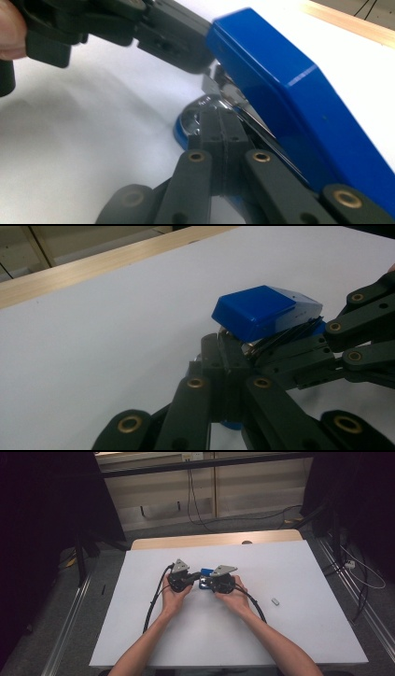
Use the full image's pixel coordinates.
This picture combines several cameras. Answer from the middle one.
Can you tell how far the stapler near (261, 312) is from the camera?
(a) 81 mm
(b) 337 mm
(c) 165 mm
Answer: a
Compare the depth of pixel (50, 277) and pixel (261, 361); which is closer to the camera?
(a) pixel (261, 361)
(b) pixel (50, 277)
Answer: a
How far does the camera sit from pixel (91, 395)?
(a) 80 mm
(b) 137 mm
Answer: b
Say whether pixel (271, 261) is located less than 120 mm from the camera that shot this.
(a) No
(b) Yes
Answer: a
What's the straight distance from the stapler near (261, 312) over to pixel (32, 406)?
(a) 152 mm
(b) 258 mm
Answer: a
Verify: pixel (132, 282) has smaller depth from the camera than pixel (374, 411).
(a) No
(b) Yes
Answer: a
